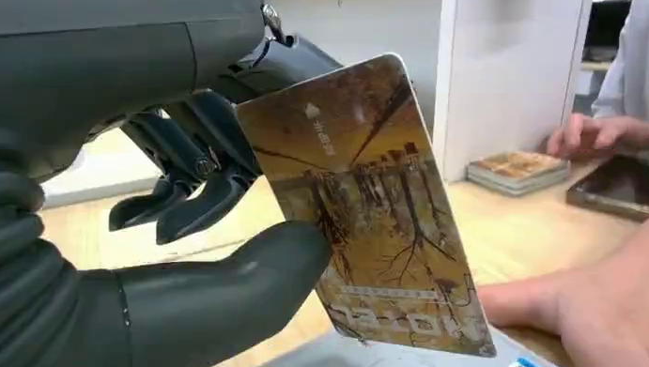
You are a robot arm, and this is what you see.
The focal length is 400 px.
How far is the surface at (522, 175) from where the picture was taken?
34.7cm
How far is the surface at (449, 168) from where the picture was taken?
36.3cm
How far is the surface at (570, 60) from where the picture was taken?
42.0cm
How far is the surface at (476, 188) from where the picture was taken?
36.0cm
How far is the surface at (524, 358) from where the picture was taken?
13.9cm
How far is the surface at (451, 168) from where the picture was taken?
36.4cm
